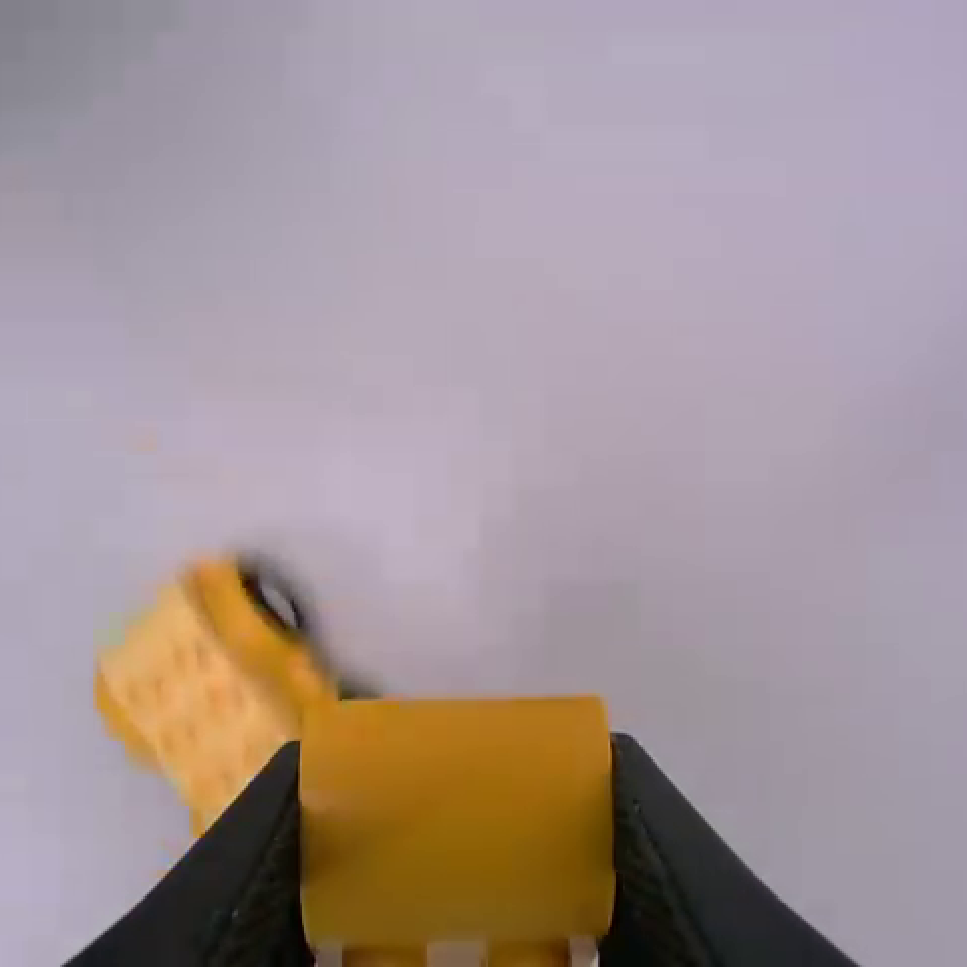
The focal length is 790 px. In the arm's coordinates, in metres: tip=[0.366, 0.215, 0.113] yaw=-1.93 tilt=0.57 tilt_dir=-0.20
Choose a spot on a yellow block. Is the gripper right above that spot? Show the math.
Yellow block: at (458, 816)
Where the gripper would land: (455, 782)
Offset right in the picture ≈ 0.003 m
Offset up in the picture ≈ 0.001 m
Picture right, in the arm's axes = (cos(yaw), sin(yaw)) = (cos(-1.93), sin(-1.93)) = (-0.352, -0.936)
Picture up, in the arm's axes = (-sin(yaw), cos(yaw)) = (0.936, -0.352)
Move = offset right × picture right + offset up × picture up = 0.003 × (-0.352, -0.936) + 0.001 × (0.936, -0.352) = (0.000, -0.003) m
Target = tip + move = (0.366, 0.215) + (0.000, -0.003) = (0.366, 0.212) m
Length of the move = √(0.000² + (-0.003)²) = 0.003 m
Lined up (within 0.02 m)? 0.003 < 0.02, so yes
